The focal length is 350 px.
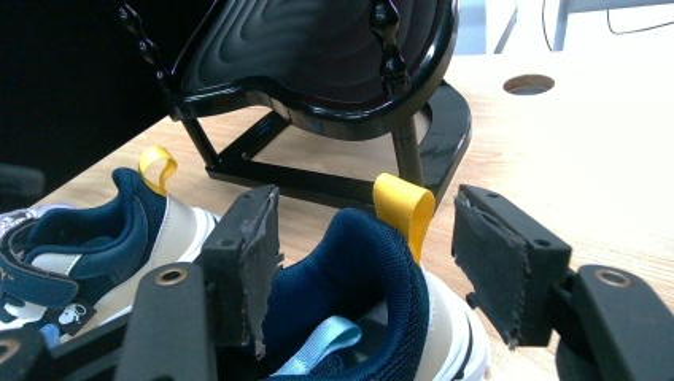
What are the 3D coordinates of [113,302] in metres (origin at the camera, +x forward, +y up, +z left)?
(0.228, -0.075, 0.148)

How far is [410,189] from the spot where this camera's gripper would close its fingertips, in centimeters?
2.5

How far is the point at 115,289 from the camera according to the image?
22.6 centimetres

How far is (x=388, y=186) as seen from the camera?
5.20 inches

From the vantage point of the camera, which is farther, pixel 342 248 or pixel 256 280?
pixel 342 248

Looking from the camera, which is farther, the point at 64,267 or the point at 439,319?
the point at 64,267

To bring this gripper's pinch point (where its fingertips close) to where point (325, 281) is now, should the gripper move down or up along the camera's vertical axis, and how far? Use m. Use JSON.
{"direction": "down", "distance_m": 0.036}

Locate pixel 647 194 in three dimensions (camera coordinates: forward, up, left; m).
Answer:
(0.232, -0.003, -0.211)

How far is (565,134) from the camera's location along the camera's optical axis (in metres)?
0.30

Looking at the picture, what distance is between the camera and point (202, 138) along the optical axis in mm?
379

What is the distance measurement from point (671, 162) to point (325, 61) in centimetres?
26.0

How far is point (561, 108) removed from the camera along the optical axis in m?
0.33

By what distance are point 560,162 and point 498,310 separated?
0.24 metres

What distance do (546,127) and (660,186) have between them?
0.10 meters

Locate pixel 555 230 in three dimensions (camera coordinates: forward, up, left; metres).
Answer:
(0.230, -0.028, -0.147)

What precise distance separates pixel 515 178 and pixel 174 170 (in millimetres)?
261

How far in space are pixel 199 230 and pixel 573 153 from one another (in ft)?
0.99

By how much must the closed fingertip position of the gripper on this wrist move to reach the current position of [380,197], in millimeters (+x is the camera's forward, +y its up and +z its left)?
(22, 4, -9)

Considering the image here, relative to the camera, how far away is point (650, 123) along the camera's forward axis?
0.28m

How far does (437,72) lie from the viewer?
0.21 m

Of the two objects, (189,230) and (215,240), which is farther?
(189,230)

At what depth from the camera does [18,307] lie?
0.700 feet

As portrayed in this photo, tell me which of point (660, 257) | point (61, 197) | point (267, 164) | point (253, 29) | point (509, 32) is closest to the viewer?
point (660, 257)

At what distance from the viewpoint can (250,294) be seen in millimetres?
75

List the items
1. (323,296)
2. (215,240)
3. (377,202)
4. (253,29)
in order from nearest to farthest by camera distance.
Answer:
(215,240), (377,202), (323,296), (253,29)

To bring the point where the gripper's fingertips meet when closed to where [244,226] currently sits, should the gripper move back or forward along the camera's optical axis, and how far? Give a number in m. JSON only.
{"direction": "back", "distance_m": 0.034}

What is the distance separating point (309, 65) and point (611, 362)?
250 millimetres
